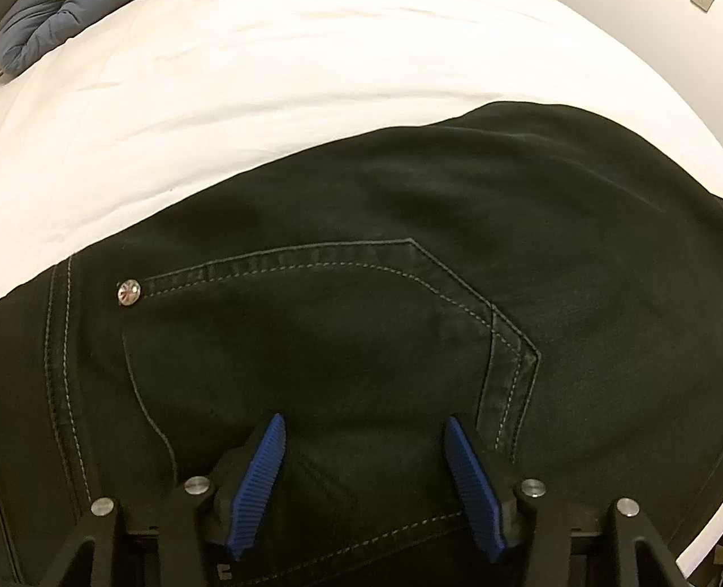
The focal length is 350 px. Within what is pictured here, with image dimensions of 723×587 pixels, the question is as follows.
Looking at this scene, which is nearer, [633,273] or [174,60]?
[633,273]

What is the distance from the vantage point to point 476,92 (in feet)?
0.705

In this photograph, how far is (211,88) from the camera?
20.1cm

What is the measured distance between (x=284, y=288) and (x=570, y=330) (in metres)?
0.123

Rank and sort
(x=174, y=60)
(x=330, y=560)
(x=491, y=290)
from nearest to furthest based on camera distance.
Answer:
(x=330, y=560)
(x=491, y=290)
(x=174, y=60)

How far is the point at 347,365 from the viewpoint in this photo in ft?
0.411

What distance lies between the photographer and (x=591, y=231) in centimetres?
15.4

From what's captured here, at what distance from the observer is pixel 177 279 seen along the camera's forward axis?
13.3 centimetres

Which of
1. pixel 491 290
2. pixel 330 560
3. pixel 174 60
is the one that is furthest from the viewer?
pixel 174 60

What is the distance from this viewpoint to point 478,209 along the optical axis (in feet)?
0.501

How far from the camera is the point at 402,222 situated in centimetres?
14.9

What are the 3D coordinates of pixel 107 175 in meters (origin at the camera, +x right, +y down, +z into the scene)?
(-0.163, -0.081, 0.171)

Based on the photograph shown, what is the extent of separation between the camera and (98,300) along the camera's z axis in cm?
13.0

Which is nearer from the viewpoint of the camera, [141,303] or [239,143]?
[141,303]

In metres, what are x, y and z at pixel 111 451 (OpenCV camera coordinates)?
(-0.104, 0.062, 0.104)

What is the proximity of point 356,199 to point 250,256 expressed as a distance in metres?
0.053

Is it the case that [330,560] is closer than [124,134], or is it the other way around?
[330,560]

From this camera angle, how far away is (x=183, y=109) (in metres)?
0.193

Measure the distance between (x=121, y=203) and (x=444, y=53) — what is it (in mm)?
265

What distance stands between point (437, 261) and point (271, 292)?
69 mm

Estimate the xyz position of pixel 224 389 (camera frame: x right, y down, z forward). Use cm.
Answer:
(-5.1, 3.5, 11.9)

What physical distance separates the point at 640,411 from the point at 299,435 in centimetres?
15.6

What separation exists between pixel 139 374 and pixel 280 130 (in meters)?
0.157
